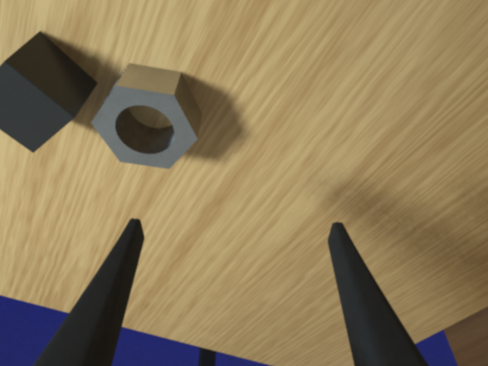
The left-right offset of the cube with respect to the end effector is 7 cm to the left.
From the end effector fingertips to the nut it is 7 cm.
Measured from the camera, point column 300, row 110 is 17 cm away.
